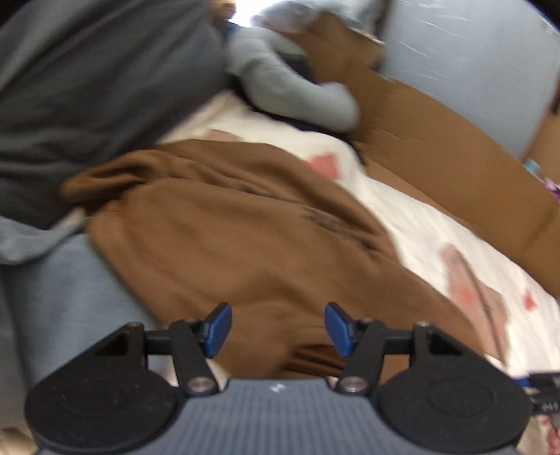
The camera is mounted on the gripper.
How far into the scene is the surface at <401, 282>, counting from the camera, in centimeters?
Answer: About 27.0 centimeters.
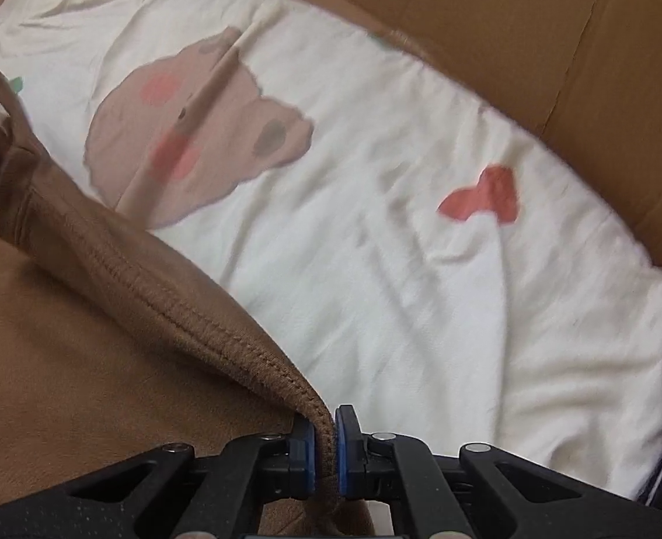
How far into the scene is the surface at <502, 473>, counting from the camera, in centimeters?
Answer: About 7.6 centimeters.
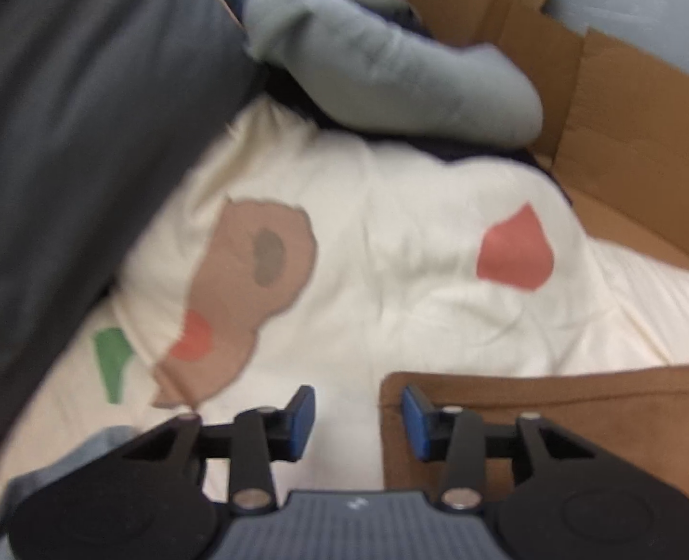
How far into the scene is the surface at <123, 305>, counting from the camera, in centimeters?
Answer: About 21.1 centimeters.
